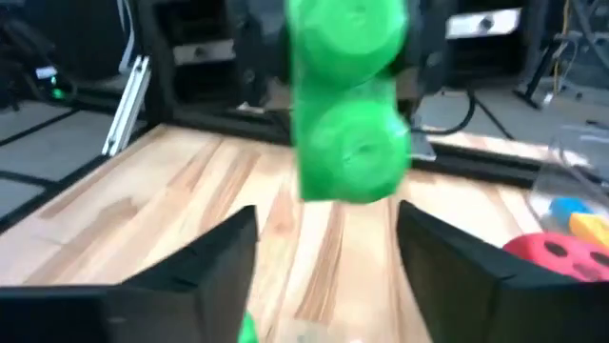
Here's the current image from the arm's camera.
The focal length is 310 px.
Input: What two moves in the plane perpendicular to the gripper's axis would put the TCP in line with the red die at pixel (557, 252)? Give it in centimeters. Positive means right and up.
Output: (+18.1, -8.4)
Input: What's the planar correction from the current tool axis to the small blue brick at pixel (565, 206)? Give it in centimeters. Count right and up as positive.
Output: (+30.3, -11.6)
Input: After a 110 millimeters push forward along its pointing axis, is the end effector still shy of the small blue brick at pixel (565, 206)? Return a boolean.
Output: true
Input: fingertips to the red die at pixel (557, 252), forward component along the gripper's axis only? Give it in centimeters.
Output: 9.8
